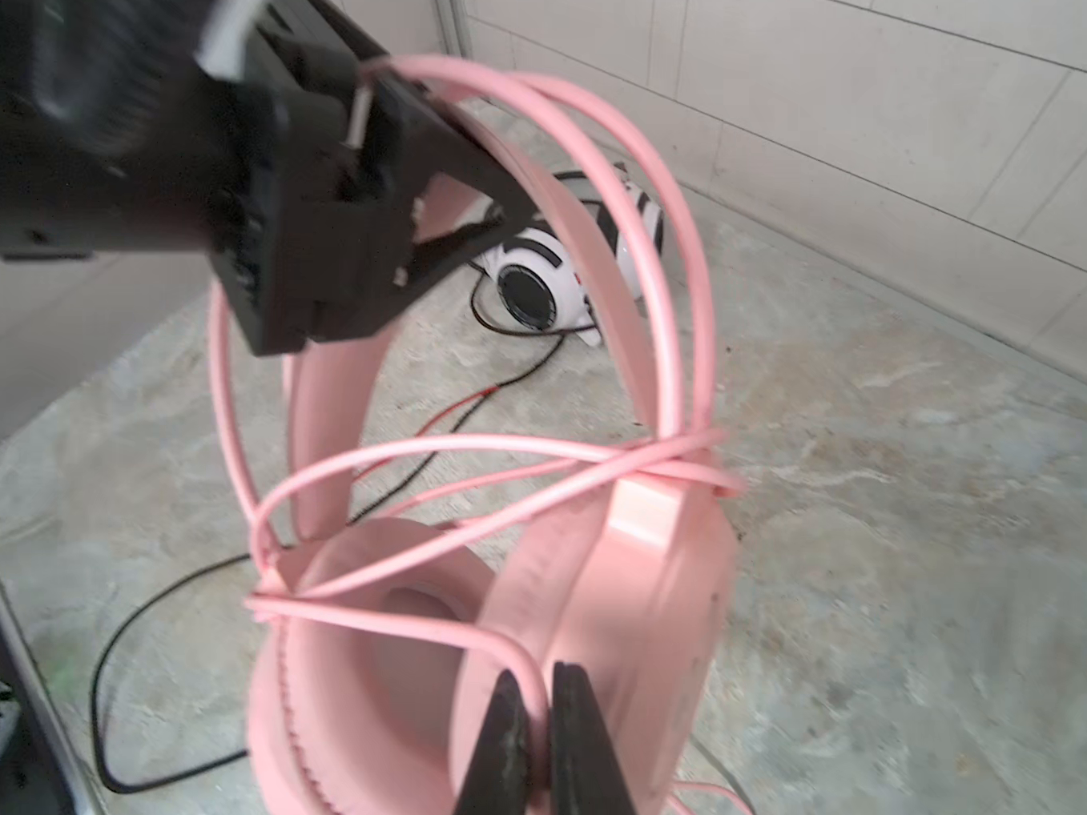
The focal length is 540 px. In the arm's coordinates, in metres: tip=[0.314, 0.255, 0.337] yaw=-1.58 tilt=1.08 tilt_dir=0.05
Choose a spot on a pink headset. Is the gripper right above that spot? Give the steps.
Pink headset: at (609, 592)
Where the gripper would land: (584, 767)
Offset right in the image ≈ 0.015 m
Offset up in the image ≈ 0.019 m
Image right, in the arm's axes = (cos(yaw), sin(yaw)) = (cos(-1.58), sin(-1.58)) = (-0.009, -1.000)
Image up, in the arm's axes = (-sin(yaw), cos(yaw)) = (1.000, -0.009)
Move = offset right · image right + offset up · image up = 0.015 · (-0.009, -1.000) + 0.019 · (1.000, -0.009) = (0.019, -0.015) m
New position = tip + move = (0.314, 0.255) + (0.019, -0.015) = (0.333, 0.240) m
Distance to move = √(0.019² + (-0.015)²) = 0.024 m
Lined up (within 0.02 m)? 0.024 ≥ 0.02, so no
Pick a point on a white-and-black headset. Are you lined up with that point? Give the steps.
White-and-black headset: at (529, 269)
Where the gripper would land: (584, 767)
Offset right in the image ≈ -0.028 m
Offset up in the image ≈ 0.333 m
Image right, in the arm's axes = (cos(yaw), sin(yaw)) = (cos(-1.58), sin(-1.58)) = (-0.009, -1.000)
Image up, in the arm's axes = (-sin(yaw), cos(yaw)) = (1.000, -0.009)
Move = offset right · image right + offset up · image up = -0.028 · (-0.009, -1.000) + 0.333 · (1.000, -0.009) = (0.333, 0.025) m
New position = tip + move = (0.314, 0.255) + (0.333, 0.025) = (0.647, 0.280) m
Distance to move = √(0.333² + 0.025²) = 0.334 m
Lined up (within 0.02 m)? 0.334 ≥ 0.02, so no
